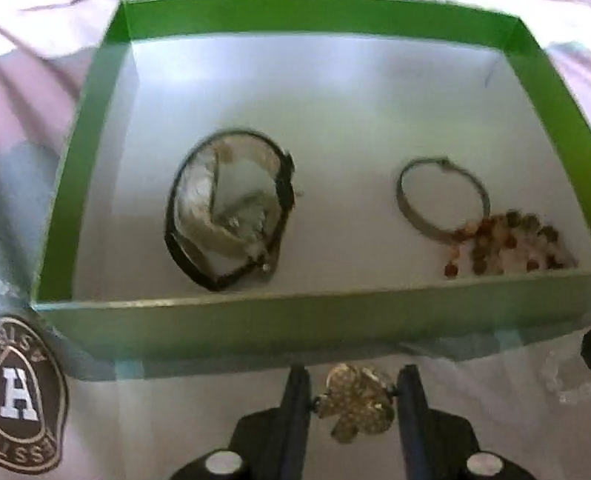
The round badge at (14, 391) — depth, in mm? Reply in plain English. The depth at the round badge at (14, 391) is 197 millimeters.
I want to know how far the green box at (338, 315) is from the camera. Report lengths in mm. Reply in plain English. The range from the camera to the green box at (338, 315) is 172 millimeters.
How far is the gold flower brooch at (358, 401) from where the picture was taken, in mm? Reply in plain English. The depth at the gold flower brooch at (358, 401) is 117 millimeters.
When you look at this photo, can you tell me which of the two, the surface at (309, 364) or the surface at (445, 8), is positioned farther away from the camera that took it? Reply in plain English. For the surface at (309, 364) versus the surface at (445, 8), the deeper object is the surface at (445, 8).
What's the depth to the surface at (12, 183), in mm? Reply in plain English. The estimated depth of the surface at (12, 183) from the camera is 260 millimeters.
